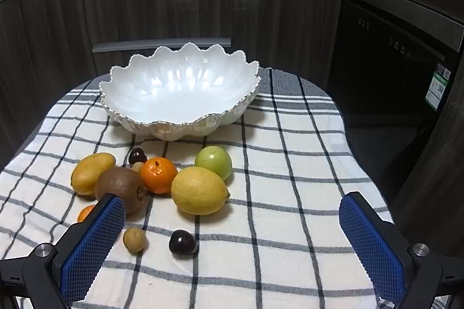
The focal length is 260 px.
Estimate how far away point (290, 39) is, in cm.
93.9
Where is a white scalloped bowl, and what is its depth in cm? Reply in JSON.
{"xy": [170, 95], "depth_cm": 50.0}
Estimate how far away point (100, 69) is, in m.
1.008
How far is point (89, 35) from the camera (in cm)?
91.5
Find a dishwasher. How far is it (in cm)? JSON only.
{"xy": [396, 52], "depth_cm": 50.7}
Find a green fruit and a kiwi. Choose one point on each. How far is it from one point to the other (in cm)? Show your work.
Green fruit: pixel (212, 158), depth ≈ 31.1 cm
Kiwi: pixel (123, 182), depth ≈ 26.4 cm
Difference across the image ≈ 9.9 cm
Depth difference = 31.1 - 26.4 = 4.7 cm
Straight-line distance = sqrt(difference across the image^2 + depth difference^2) = sqrt(9.9^2 + 4.7^2) = 11.0 cm
